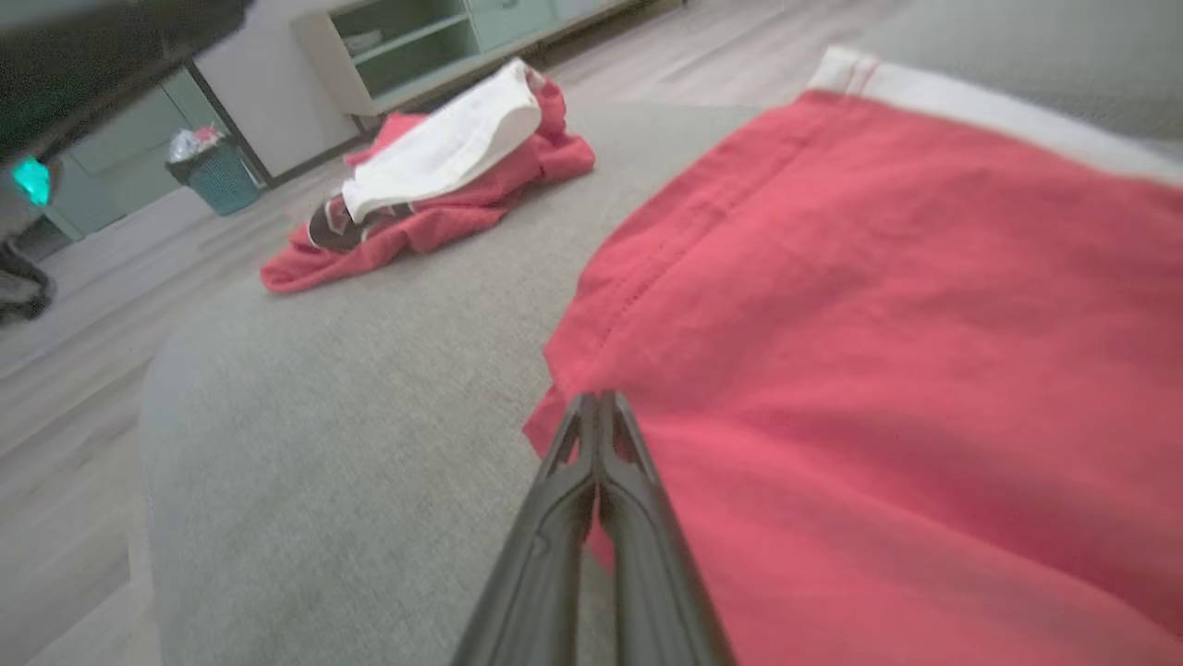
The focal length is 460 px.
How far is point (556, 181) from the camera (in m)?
0.297
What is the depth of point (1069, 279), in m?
0.087
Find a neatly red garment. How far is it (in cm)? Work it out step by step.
Location: (552, 158)
Edge pixels: (283, 291), (566, 127)
Apparent size = √((566 - 283)² + (291 - 127)²) = 327 px
Physical size ≈ 21.6 cm
Distance = focal length × physical size / apparent size = 460 × 21.6 / 327 = 30.4 cm
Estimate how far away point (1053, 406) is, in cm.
7.8
